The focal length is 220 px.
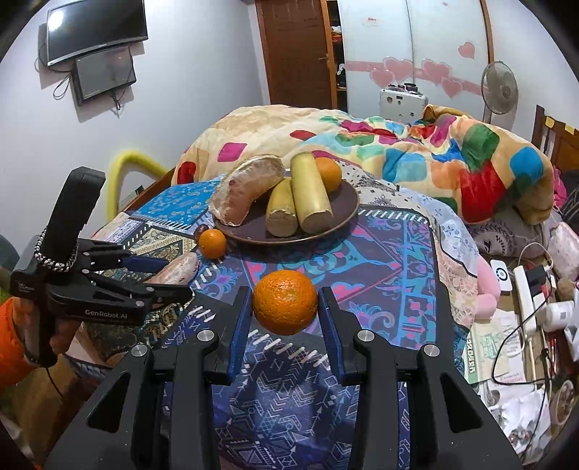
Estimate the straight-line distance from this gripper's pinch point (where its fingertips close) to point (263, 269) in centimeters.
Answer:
9.6

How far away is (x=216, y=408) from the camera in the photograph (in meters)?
0.117

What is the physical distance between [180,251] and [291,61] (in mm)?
2725

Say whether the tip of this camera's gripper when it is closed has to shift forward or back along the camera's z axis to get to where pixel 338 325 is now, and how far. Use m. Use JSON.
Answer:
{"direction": "back", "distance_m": 0.044}

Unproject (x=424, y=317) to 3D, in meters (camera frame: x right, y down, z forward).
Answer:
(0.119, 0.066, 0.154)

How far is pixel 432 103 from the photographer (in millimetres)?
1322

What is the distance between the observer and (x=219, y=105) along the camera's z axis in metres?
1.761

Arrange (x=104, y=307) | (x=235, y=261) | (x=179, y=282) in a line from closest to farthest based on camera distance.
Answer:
1. (x=104, y=307)
2. (x=179, y=282)
3. (x=235, y=261)

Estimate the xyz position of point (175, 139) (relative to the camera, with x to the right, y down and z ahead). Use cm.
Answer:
(-79.2, -74.1, 139.7)

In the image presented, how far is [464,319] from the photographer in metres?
0.270

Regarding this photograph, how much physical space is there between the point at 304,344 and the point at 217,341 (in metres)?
0.102

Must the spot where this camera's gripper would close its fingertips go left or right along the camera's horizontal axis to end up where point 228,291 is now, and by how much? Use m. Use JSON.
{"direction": "left", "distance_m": 0.053}

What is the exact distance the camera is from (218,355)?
0.229ft

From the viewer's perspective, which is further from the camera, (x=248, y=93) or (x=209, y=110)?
(x=248, y=93)

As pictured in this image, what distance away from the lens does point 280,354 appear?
0.153 m

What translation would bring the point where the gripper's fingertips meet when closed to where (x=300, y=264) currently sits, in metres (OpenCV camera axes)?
(0.016, -0.011, 0.094)

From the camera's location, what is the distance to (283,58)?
1989 mm

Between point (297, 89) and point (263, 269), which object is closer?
point (263, 269)

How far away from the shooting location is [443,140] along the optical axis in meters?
0.575

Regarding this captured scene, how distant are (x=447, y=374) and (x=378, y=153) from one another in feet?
1.827

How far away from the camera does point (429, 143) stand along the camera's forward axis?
670 mm

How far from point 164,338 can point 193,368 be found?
0.140m

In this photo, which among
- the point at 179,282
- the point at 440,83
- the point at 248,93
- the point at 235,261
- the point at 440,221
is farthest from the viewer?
the point at 248,93

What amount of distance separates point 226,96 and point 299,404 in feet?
7.638

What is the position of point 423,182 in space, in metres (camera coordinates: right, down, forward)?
(0.325, -0.132, 0.431)

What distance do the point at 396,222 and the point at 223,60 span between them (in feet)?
7.519

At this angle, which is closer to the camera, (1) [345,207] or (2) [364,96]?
(1) [345,207]
